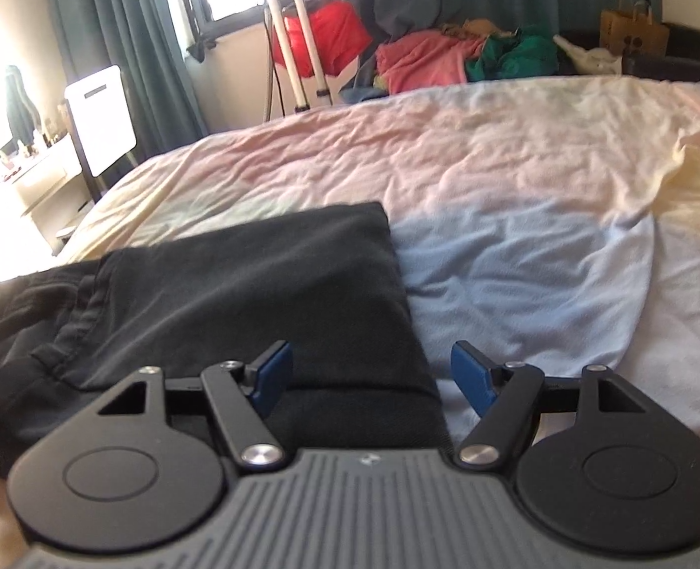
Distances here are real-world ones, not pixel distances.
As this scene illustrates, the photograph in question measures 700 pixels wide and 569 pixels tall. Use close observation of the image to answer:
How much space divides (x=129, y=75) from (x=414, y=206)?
1.970m

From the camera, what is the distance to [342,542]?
42 millimetres

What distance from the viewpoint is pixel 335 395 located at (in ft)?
0.611

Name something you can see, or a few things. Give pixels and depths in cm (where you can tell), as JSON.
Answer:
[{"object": "white-backed chair", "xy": [100, 119], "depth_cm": 109.5}, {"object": "tripod", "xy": [285, 49], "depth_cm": 101.8}, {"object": "pastel bed sheet", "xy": [515, 174], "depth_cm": 36.4}, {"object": "paper bag", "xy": [633, 32], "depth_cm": 95.8}, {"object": "dressing table", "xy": [25, 174]}]

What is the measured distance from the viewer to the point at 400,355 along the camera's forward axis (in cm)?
20.1

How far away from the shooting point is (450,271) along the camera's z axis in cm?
28.1

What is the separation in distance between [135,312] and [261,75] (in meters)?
1.722

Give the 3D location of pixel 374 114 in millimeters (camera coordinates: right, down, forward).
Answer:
(37, -276, 560)

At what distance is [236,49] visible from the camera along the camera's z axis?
1.518 meters

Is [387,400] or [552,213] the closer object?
[387,400]

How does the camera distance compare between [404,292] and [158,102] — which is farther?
[158,102]

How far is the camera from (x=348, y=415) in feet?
0.581

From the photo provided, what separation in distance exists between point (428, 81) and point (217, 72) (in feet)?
3.622

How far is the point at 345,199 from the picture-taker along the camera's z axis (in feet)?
1.359

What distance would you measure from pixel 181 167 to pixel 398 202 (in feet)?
1.261

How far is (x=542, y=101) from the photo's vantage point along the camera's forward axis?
49.3 centimetres

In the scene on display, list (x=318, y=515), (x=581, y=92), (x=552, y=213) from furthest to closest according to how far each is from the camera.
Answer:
(x=581, y=92) > (x=552, y=213) > (x=318, y=515)

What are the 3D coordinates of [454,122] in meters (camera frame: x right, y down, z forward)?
(0.152, -0.238, 0.497)
